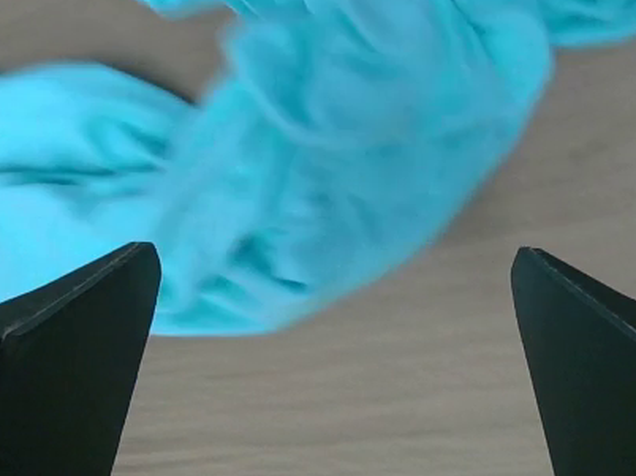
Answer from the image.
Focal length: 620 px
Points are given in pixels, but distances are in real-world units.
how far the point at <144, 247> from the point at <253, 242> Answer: Roughly 0.127 m
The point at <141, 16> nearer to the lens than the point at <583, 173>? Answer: No
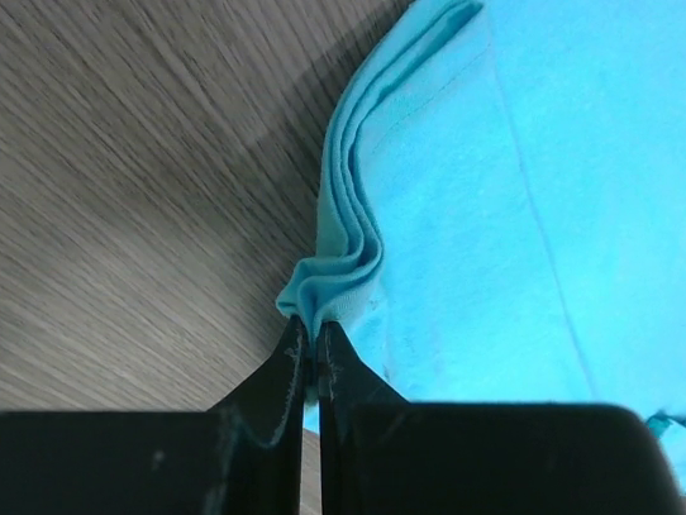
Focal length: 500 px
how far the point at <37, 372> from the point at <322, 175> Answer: Roughly 0.114 m
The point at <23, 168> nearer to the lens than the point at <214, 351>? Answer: Yes
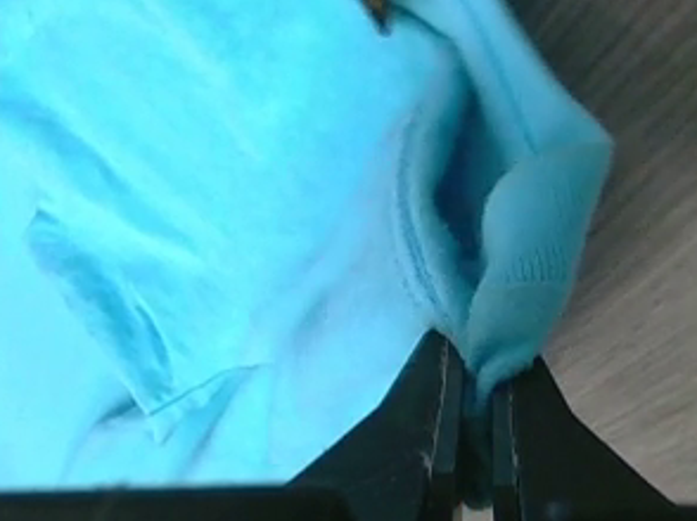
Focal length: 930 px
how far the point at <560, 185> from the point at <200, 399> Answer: Roughly 0.181 m
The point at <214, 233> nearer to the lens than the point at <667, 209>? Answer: No
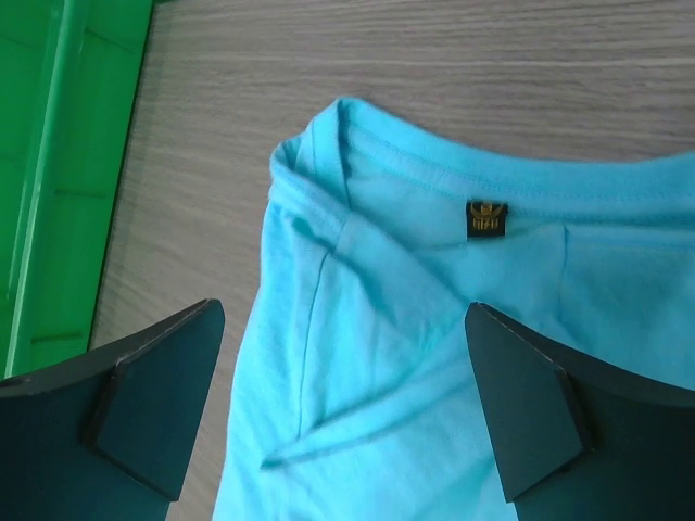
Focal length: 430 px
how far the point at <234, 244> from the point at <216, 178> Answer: Roughly 0.049 m
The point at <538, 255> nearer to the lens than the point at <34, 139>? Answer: Yes
